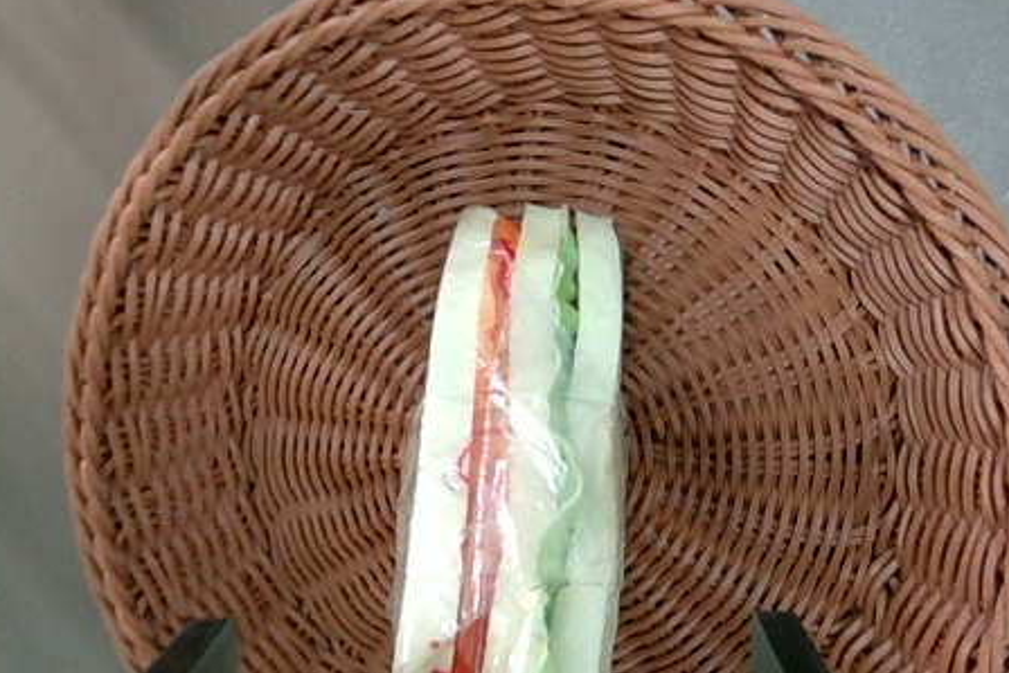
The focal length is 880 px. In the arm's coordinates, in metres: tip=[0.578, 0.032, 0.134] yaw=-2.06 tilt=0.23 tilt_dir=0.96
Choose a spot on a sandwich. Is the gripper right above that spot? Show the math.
Sandwich: at (507, 509)
Going straight down, the gripper lands at: (538, 512)
Gap right in the picture ≈ -0.007 m
Gap up in the picture ≈ 0.001 m
Picture right, in the arm's axes = (cos(yaw), sin(yaw)) = (cos(-2.06), sin(-2.06)) = (-0.470, -0.883)
Picture up, in the arm's axes = (-sin(yaw), cos(yaw)) = (0.883, -0.470)
Move = gap right × picture right + gap up × picture up = -0.007 × (-0.470, -0.883) + 0.001 × (0.883, -0.470) = (0.004, 0.006) m
Target = tip + move = (0.578, 0.032) + (0.004, 0.006) = (0.582, 0.038) m
Distance to move = √(0.004² + 0.006²) = 0.007 m
Lined up (within 0.02 m)? 0.007 < 0.02, so yes
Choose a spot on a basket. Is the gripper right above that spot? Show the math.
Basket: at (911, 318)
Going straight down, the gripper lands at: (538, 512)
Gap right in the picture ≈ 0.090 m
Gap up in the picture ≈ 0.038 m
Picture right, in the arm's axes = (cos(yaw), sin(yaw)) = (cos(-2.06), sin(-2.06)) = (-0.470, -0.883)
Picture up, in the arm's axes = (-sin(yaw), cos(yaw)) = (0.883, -0.470)
Move = gap right × picture right + gap up × picture up = 0.090 × (-0.470, -0.883) + 0.038 × (0.883, -0.470) = (-0.009, -0.097) m
Target = tip + move = (0.578, 0.032) + (-0.009, -0.097) = (0.569, -0.065) m
Distance to move = √((-0.009)² + (-0.097)²) = 0.097 m
Lined up (within 0.02 m)? 0.097 ≥ 0.02, so no
